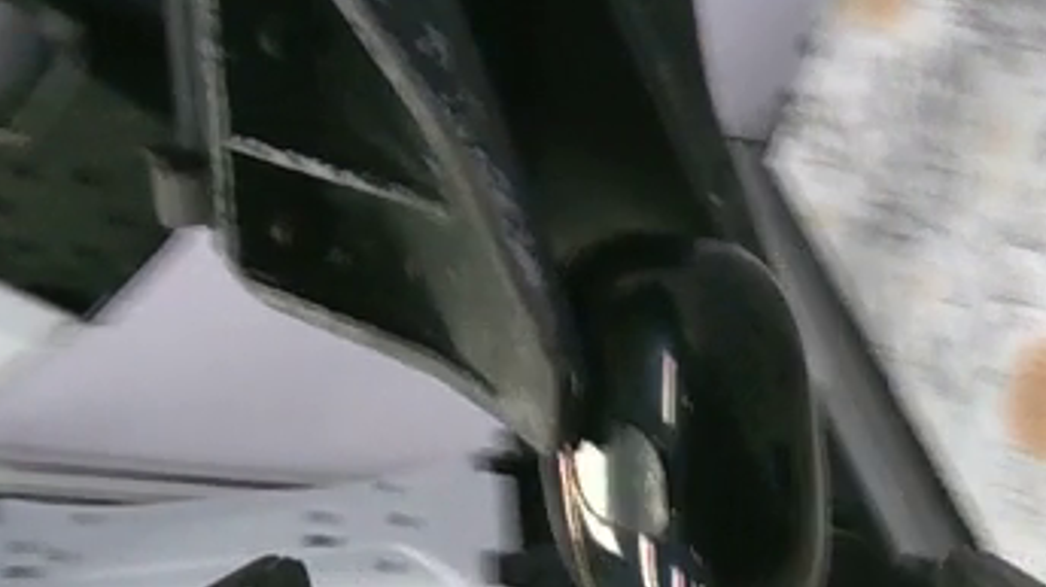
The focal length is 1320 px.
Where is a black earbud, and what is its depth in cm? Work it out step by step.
Position in the image: (688, 472)
Endpoints: (554, 451), (821, 437)
Apparent span = √((821 − 554)² + (451 − 437)²) = 267 px
Real span ≈ 3.3 cm
Distance = focal length × real span / apparent span = 1320 × 3.3 / 267 = 16.3 cm
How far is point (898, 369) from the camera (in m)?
0.530
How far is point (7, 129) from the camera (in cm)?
28.6
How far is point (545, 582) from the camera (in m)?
0.467
